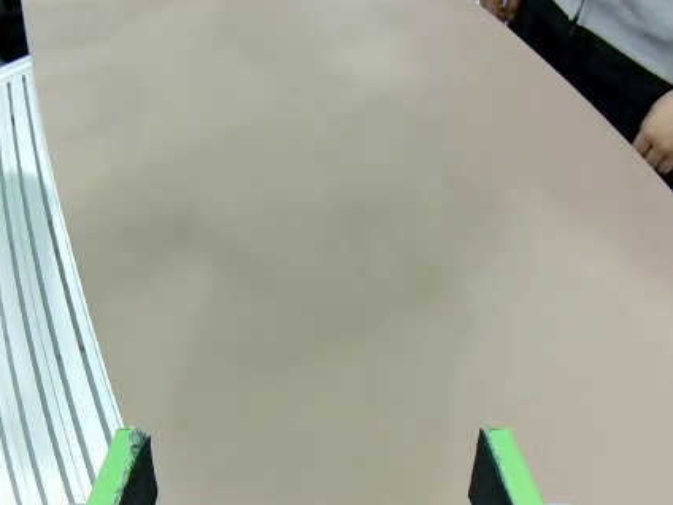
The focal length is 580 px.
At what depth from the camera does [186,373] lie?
434 mm

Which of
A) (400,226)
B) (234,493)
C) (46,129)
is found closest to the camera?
(234,493)

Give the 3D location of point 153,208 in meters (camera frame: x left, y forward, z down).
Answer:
(0.174, 0.528, -0.044)

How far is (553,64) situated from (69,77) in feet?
2.27

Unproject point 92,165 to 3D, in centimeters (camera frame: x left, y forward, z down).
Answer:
(25.4, 56.2, -9.6)

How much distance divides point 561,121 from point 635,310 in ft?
0.80

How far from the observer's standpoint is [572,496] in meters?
0.39

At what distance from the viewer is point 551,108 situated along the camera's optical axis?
2.068ft

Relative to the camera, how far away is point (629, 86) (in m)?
0.71

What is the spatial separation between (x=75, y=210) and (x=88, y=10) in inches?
15.88

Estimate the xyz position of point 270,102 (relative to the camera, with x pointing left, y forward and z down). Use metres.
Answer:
(0.070, 0.617, -0.166)

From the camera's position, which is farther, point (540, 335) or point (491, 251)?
point (491, 251)

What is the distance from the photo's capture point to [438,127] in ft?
1.97

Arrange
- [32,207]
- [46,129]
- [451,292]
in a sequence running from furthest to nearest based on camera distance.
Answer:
[32,207] > [46,129] > [451,292]

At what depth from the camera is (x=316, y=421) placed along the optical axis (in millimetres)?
417

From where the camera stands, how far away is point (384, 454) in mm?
403

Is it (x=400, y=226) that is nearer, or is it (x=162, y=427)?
(x=162, y=427)

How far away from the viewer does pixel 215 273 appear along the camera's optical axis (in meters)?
0.49

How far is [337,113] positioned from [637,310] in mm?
364

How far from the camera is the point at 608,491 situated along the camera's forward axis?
0.39 metres

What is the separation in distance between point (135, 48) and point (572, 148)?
54.3cm

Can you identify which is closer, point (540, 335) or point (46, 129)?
point (540, 335)

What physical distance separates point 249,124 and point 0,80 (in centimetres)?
62.9
